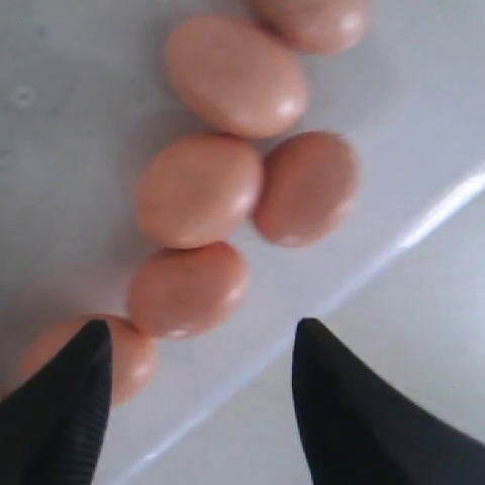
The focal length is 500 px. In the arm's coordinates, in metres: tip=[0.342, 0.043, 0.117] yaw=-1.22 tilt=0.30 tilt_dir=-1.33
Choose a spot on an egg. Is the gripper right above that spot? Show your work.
Egg: at (187, 288)
Where the gripper would land: (140, 222)
Offset right in the image: about 0.017 m
Offset up in the image: about -0.027 m
Image right, in the arm's axes = (cos(yaw), sin(yaw)) = (cos(-1.22), sin(-1.22)) = (0.344, -0.939)
Image up, in the arm's axes = (-sin(yaw), cos(yaw)) = (0.939, 0.344)
Move = offset right * image right + offset up * image up = 0.017 * (0.344, -0.939) + (-0.027) * (0.939, 0.344) = (-0.020, -0.025) m
New position = tip + move = (0.342, 0.043) + (-0.020, -0.025) = (0.322, 0.018) m
Distance to move = sqrt((-0.020)^2 + (-0.025)^2) = 0.032 m
Lined up (within 0.02 m)? 0.032 >= 0.02, so no
